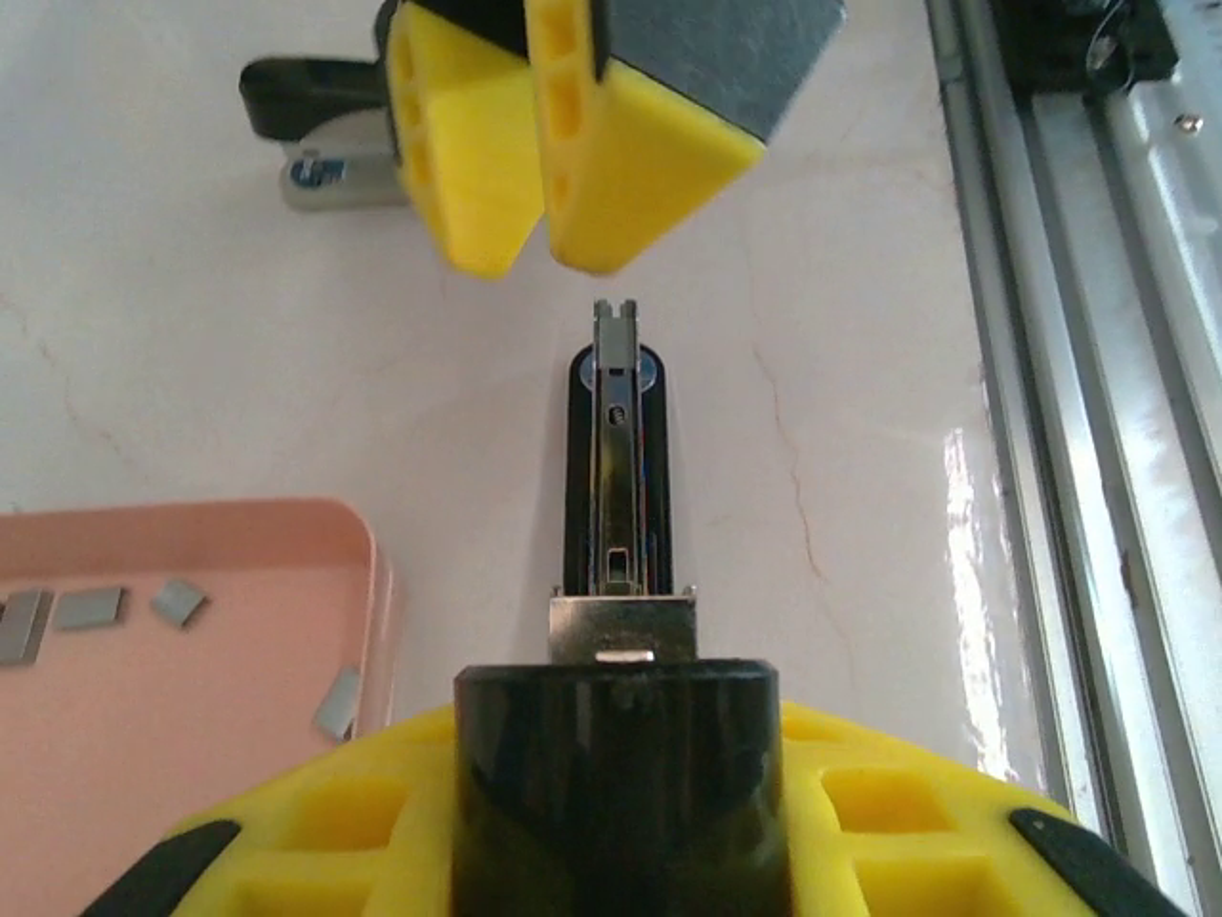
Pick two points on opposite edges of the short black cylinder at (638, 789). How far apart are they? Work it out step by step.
Physical span ≈ 2.8 cm
Edge pixels: (459, 789), (779, 789)
Span in the image = 779 - 459 = 320 px
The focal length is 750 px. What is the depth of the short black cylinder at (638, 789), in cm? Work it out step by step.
Depth = focal length × physical span / span in the image = 750 × 2.8 / 320 = 6.6 cm
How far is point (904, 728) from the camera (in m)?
0.23
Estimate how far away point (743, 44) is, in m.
0.13
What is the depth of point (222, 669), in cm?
25.4
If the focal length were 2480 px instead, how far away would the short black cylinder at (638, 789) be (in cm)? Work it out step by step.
Depth = focal length × physical span / span in the image = 2480 × 2.8 / 320 = 21.7 cm
